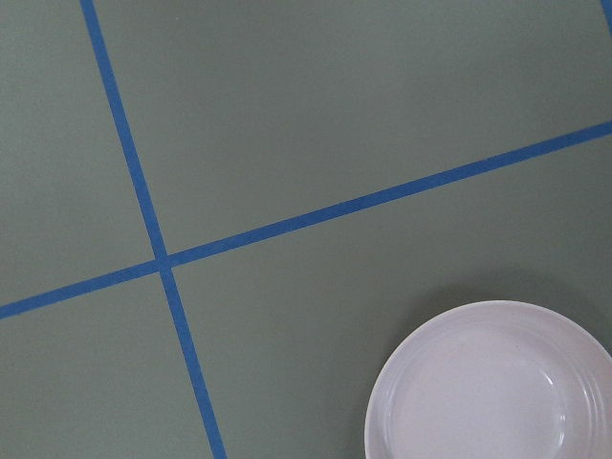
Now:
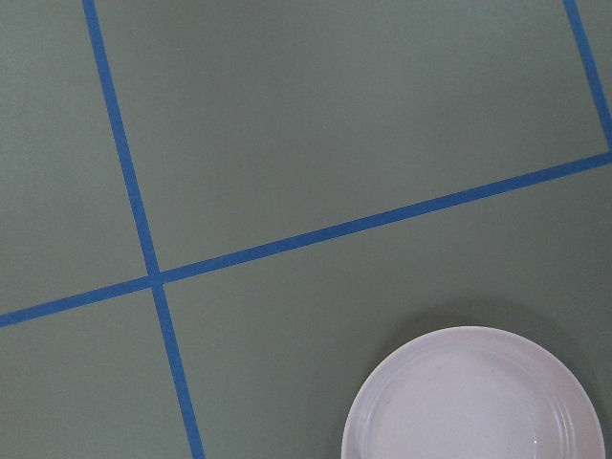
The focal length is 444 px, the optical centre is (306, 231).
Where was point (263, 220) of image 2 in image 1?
[273, 197]
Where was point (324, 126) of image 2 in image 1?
[334, 96]
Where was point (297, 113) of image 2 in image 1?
[306, 83]
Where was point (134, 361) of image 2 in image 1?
[144, 349]
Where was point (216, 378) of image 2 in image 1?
[231, 363]
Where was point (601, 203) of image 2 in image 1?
out of view
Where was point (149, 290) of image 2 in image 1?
[157, 274]
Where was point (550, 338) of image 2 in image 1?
[575, 311]
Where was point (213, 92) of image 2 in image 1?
[216, 64]
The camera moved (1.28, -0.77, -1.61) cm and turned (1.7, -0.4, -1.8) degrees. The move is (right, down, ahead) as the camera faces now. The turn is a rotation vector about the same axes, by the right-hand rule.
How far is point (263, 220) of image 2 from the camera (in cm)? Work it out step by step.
In image 1: (273, 197)
Lens distortion: small
With the camera's turn undone = (273, 197) rotated by (-1.7, 0.4, 1.8) degrees = (277, 209)
Shift in x = 277 - 263 = 14 px
Pixels from centre = 277 - 306 = -29 px
Depth = (focal length · move right - pixels from centre · move ahead) / shift = (444 · 1.28 - (-29) · (-1.61)) / 14 = (568.32 - 46.69) / 14 = 521.63 / 14 = 37.3 cm
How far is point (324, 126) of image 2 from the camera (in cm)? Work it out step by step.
In image 1: (334, 96)
Lens distortion: small
With the camera's turn undone = (334, 96) rotated by (-1.7, 0.4, 1.8) degrees = (341, 111)
Shift in x = 341 - 324 = 17 px
Pixels from centre = 341 - 306 = 35 px
Depth = (focal length · move right - pixels from centre · move ahead) / shift = (444 · 1.28 - 35 · (-1.61)) / 17 = (568.32 - (-56.35)) / 17 = 624.67 / 17 = 36.7 cm
